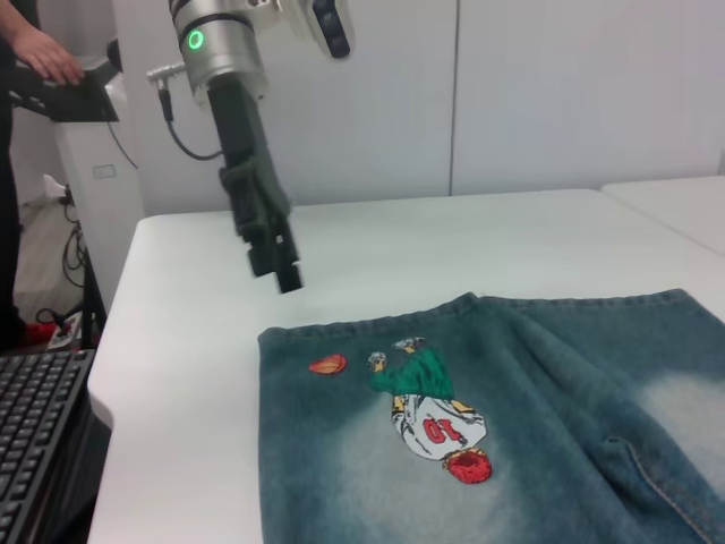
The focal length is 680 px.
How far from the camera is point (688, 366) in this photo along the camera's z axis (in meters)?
0.492

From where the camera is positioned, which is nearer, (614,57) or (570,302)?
(570,302)

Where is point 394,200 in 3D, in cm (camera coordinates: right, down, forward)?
(3.2, -9.6, 89.2)

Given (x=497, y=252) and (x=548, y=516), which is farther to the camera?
(x=497, y=252)

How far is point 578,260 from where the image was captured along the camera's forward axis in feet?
2.249

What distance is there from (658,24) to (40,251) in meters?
2.354

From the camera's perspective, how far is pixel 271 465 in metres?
0.394

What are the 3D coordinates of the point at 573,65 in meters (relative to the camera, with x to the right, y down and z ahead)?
(0.254, -0.259, 0.861)

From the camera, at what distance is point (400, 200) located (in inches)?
35.07

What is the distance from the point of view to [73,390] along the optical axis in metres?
0.792

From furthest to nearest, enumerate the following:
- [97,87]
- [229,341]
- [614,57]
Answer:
[97,87], [614,57], [229,341]

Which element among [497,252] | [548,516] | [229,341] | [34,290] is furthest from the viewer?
[34,290]

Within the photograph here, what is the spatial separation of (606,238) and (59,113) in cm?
131.5

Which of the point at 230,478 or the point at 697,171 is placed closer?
the point at 230,478

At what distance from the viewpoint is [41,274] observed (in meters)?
2.369

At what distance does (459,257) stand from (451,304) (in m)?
0.128

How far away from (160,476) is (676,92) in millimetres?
801

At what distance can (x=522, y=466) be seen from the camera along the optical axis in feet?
1.295

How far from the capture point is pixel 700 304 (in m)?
0.578

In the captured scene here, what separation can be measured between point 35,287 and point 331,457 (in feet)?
7.042

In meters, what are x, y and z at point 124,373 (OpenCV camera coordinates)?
(-0.180, 0.073, 0.507)

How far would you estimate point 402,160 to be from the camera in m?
0.881

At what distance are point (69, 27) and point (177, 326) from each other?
3.266m
